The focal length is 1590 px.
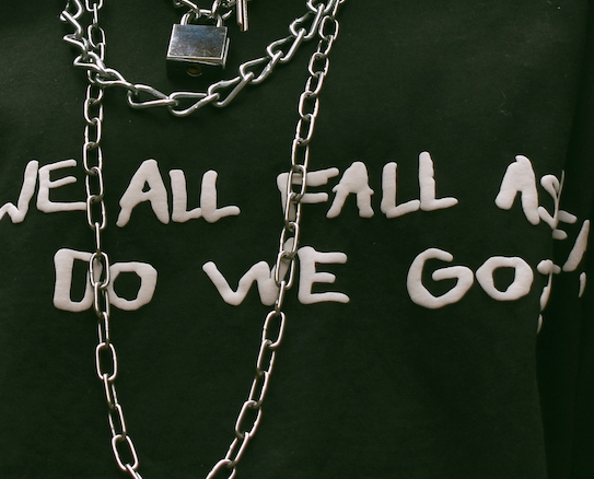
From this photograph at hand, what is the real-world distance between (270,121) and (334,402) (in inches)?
12.3

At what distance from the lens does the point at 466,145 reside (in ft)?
5.23

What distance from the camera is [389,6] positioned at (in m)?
1.74

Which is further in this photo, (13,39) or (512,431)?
(13,39)

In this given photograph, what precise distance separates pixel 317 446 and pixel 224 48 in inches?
17.8

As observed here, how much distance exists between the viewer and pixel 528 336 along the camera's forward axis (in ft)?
5.01

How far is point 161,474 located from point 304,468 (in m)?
0.13

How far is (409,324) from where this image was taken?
1533 millimetres

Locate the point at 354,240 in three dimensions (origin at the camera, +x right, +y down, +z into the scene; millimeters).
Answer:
(56, 0, 1564)

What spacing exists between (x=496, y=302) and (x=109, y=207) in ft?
1.29

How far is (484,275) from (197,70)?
37 cm

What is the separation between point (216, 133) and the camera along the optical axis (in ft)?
5.32

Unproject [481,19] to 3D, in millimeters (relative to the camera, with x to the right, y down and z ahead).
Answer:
(196, -235, 1710)

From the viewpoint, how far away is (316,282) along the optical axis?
60.8 inches

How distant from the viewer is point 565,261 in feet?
5.33

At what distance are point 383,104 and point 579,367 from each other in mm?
329

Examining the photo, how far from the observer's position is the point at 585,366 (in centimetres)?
162

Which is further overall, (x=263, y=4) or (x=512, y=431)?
(x=263, y=4)

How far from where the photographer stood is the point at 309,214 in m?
1.58

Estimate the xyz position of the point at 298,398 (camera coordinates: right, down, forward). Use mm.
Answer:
(1, 148, 1486)
